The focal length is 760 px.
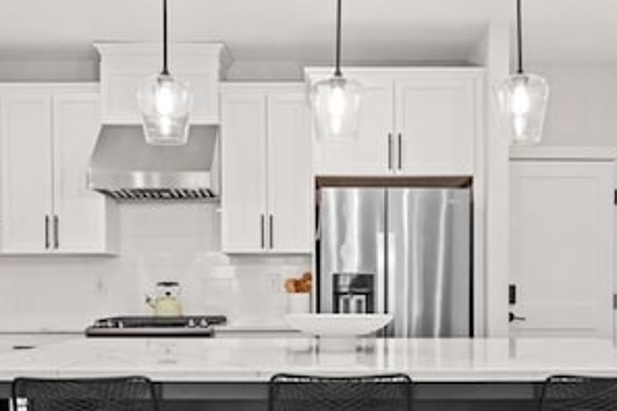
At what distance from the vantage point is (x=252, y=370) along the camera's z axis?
2.11 meters

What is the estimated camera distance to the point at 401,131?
4.80 metres

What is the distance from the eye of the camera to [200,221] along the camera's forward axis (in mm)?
5240

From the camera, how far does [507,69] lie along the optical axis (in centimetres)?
479

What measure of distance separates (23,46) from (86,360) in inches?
132

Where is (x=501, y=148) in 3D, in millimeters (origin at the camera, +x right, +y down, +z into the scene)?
(1144, -331, 4511)

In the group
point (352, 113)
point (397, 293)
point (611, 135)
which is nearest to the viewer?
point (352, 113)

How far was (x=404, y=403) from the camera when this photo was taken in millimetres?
2107

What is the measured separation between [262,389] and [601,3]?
3141mm

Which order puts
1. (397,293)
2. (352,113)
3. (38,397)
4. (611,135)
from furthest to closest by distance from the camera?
(611,135) → (397,293) → (352,113) → (38,397)

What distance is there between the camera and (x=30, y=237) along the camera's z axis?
16.3ft

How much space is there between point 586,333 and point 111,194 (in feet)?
11.1

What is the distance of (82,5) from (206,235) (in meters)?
1.66

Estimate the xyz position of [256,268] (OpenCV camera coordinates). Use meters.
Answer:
(-0.35, 0.44, 5.19)

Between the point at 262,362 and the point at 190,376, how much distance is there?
251 millimetres

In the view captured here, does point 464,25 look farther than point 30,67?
No

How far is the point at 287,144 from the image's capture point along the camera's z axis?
16.2 ft

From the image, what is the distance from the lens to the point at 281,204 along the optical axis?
491 centimetres

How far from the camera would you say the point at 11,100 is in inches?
199

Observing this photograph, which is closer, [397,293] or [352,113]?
[352,113]

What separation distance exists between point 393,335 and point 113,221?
202 cm

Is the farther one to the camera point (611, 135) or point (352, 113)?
point (611, 135)

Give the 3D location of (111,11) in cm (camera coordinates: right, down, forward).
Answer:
(-110, -107, 444)
